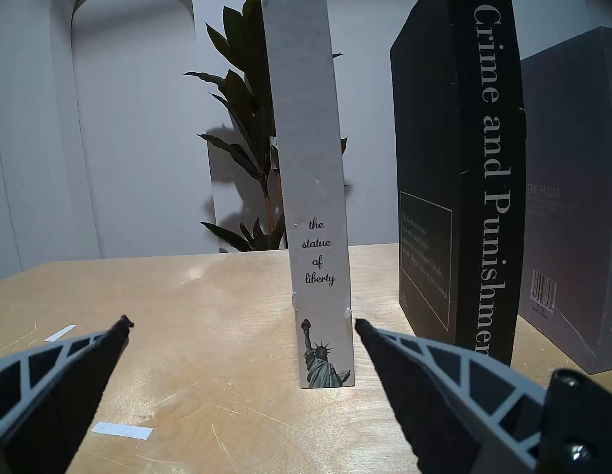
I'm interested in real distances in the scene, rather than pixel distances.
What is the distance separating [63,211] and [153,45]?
0.990 m

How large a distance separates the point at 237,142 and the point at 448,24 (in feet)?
4.609

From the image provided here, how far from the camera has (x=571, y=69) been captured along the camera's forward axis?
227mm

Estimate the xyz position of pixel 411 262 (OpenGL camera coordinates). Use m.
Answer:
(0.098, -0.024, -0.327)

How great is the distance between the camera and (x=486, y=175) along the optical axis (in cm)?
19.9

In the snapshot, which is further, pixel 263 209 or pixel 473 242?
pixel 263 209

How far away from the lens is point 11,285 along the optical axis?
534 mm

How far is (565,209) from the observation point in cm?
26.3

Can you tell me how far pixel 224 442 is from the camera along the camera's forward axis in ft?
0.653

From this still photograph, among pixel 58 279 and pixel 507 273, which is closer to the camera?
pixel 507 273

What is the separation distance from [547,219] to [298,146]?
0.226 meters

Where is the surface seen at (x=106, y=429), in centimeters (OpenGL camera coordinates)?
(-13.2, -13.2, -20.3)

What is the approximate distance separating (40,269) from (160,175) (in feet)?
3.799

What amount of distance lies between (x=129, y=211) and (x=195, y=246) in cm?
42.5

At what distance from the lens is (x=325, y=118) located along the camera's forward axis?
0.704ft

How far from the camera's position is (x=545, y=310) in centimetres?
29.8

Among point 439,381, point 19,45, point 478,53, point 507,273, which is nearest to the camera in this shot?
point 439,381

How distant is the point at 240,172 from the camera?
1.517 m

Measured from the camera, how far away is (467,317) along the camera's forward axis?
0.216m

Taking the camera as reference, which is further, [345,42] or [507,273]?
[345,42]

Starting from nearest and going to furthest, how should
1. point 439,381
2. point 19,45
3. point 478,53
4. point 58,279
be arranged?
point 439,381
point 478,53
point 58,279
point 19,45

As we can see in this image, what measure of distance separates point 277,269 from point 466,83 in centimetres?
41.2

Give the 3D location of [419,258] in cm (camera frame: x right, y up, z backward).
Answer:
(9.6, -1.8, -29.8)
